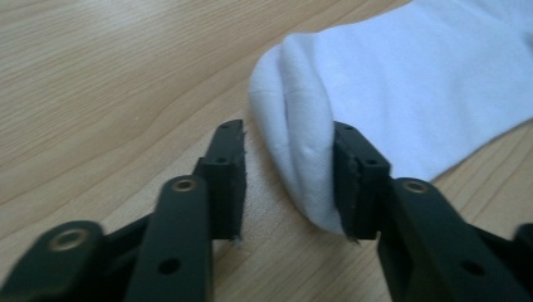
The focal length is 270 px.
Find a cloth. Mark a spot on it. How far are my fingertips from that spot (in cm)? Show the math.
Where the fingertips would meet: at (290, 156), depth ≈ 11.2 cm
Cloth: at (416, 73), depth ≈ 13.3 cm
Ahead = object depth − fingertip depth = 13.3 − 11.2 = 2.1 cm
Right of the fingertips ≈ 6.4 cm
Down from the fingertips ≈ -4.0 cm
Distance = √(ahead² + right² + down²) = √(2.1² + 6.4² + (-4.0)²) = 7.8 cm
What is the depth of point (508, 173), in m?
0.12
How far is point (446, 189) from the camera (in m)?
0.12
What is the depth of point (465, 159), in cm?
12.5
